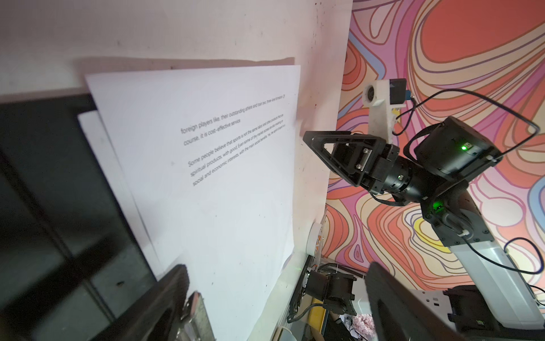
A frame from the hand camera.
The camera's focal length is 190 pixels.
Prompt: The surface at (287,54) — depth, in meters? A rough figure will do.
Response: 0.21 meters

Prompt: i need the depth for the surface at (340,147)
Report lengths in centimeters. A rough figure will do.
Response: 27 centimeters

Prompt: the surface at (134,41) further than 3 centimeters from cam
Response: yes

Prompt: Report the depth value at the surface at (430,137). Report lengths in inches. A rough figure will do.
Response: 11 inches

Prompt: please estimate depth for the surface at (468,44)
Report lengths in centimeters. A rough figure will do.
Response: 47 centimeters

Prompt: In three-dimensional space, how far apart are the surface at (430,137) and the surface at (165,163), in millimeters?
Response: 328 millimeters

